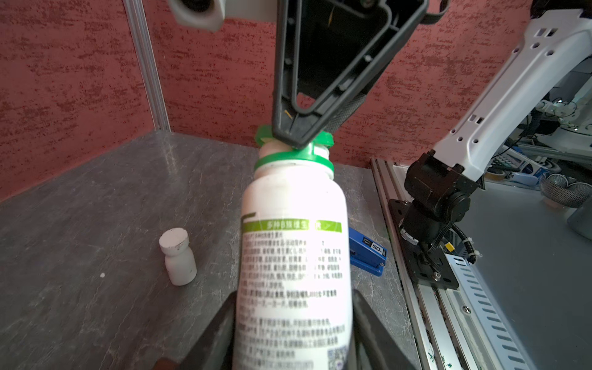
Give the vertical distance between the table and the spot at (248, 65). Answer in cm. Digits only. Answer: 20.4
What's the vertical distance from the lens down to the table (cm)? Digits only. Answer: 28.3
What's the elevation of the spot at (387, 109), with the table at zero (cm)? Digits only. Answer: 14.6
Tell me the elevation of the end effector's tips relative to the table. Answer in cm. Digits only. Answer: 18.9
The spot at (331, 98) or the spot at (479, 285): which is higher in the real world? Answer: spot at (331, 98)
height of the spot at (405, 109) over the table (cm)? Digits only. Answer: 15.3
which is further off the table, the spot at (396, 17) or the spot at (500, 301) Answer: spot at (396, 17)
